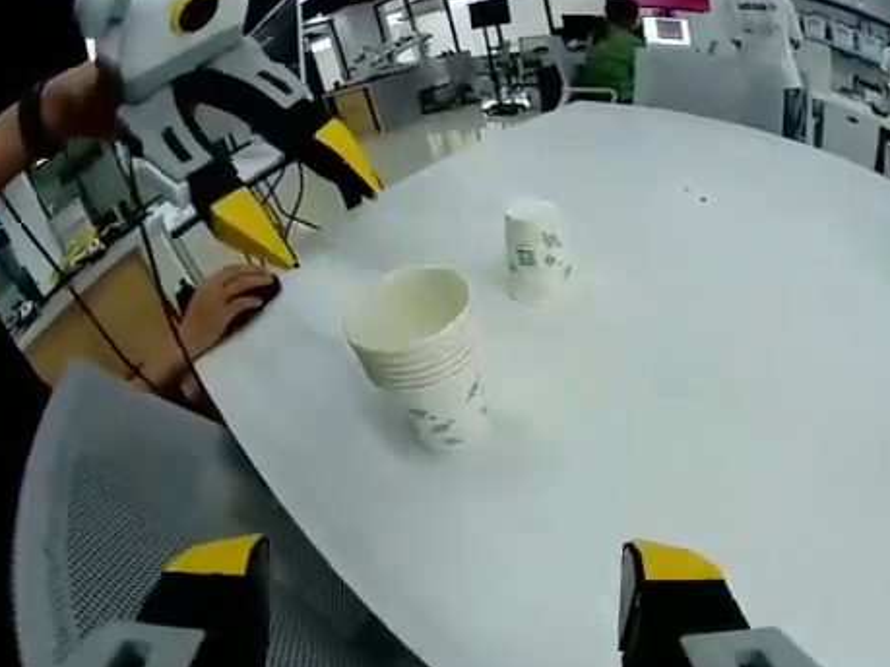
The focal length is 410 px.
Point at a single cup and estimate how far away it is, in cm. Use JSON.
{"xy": [536, 249], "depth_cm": 33.7}
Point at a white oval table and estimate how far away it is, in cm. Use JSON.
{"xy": [790, 355], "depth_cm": 25.2}
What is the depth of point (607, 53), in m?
1.562
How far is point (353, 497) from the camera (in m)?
0.265
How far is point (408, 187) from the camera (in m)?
0.694
